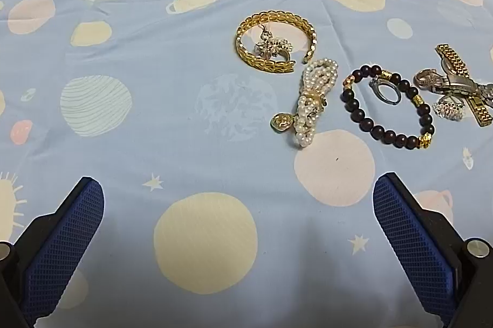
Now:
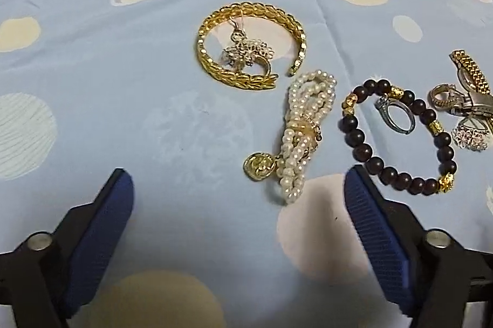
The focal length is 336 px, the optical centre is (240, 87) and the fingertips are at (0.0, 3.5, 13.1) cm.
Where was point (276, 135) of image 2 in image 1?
[294, 102]
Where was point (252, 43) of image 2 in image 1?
[276, 40]
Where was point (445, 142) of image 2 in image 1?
[425, 111]
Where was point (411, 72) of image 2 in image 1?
[400, 61]
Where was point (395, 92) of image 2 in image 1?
[384, 75]
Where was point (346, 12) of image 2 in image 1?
[349, 17]
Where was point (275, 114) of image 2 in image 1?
[294, 89]
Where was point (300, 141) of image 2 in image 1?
[310, 103]
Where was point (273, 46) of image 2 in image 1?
[292, 42]
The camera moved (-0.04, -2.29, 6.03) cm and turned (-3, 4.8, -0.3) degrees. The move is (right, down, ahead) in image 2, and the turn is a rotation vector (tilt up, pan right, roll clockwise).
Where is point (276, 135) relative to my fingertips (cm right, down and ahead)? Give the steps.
Match in image 1: (294, 102)
Lens distortion: small
With the camera's turn undone = (294, 102) rotated by (3, -4.8, 0.3) degrees = (265, 85)
Parallax in y = 85 - 135 = -50 px
Pixels from centre = 85 - 87 = -2 px
Depth = (focal length × move down - pixels from centre × move ahead) / parallax = (336 × (-2.29) - (-2) × 6.03) / (-50) = (-769.44 - (-12.06)) / (-50) = -757.38 / (-50) = 15.1 cm
Right of the camera = (x - centre x) × depth / focal length = (276 - 240) × 15.1 / 336 = 1.6 cm
Down from the camera = (y - centre y) × depth / focal length = (135 - 87) × 15.1 / 336 = 2.2 cm
From the fingertips = (right, down, depth) - fingertips = (1.6, 2.2, 15.1) - (0.0, 3.5, 13.1) = (1.6, -1.3, 2.0) cm
Would the fingertips close on that exact spot? no
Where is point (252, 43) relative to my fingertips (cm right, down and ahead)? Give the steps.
Match in image 1: (276, 40)
Lens distortion: small
With the camera's turn undone = (276, 40) rotated by (3, -4.8, 0.3) degrees = (248, 22)
Parallax in y = 22 - 43 = -21 px
Pixels from centre = 22 - 87 = -65 px
Depth = (focal length × move down - pixels from centre × move ahead) / parallax = (336 × (-2.29) - (-65) × 6.03) / (-21) = (-769.44 - (-391.95)) / (-21) = -377.49 / (-21) = 18.0 cm
Right of the camera = (x - centre x) × depth / focal length = (252 - 240) × 18.0 / 336 = 0.6 cm
Down from the camera = (y - centre y) × depth / focal length = (43 - 87) × 18.0 / 336 = -2.4 cm
From the fingertips = (right, down, depth) - fingertips = (0.6, -2.4, 18.0) - (0.0, 3.5, 13.1) = (0.6, -5.9, 4.9) cm
Would the fingertips close on that exact spot? no
